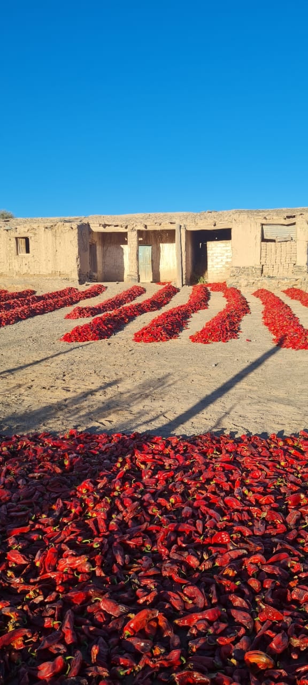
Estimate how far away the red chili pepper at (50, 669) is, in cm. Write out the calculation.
Edges: (36, 675), (65, 663)
True span ≈ 15.3 cm
Apparent span = sqrt((65 - 36)^2 + (675 - 663)^2) = 31 px
Focal length ≈ 430 px
Depth = focal length * true span / apparent span = 430 * 15.3 / 31 = 212.2 cm
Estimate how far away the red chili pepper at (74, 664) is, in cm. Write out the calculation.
Edges: (78, 650), (72, 677)
True span ≈ 13.5 cm
Apparent span = sqrt((78 - 72)^2 + (677 - 650)^2) = 28 px
Depth = focal length * true span / apparent span = 430 * 13.5 / 28 = 207.3 cm
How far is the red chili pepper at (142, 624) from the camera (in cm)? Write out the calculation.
Edges: (124, 636), (154, 609)
True span ≈ 22.0 cm
Apparent span = sqrt((154 - 124)^2 + (636 - 609)^2) = 40 px
Depth = focal length * true span / apparent span = 430 * 22.0 / 40 = 236.5 cm
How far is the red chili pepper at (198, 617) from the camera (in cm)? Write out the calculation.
Edges: (175, 624), (221, 612)
True span ≈ 26.0 cm
Apparent span = sqrt((221 - 175)^2 + (624 - 612)^2) = 48 px
Depth = focal length * true span / apparent span = 430 * 26.0 / 48 = 232.9 cm
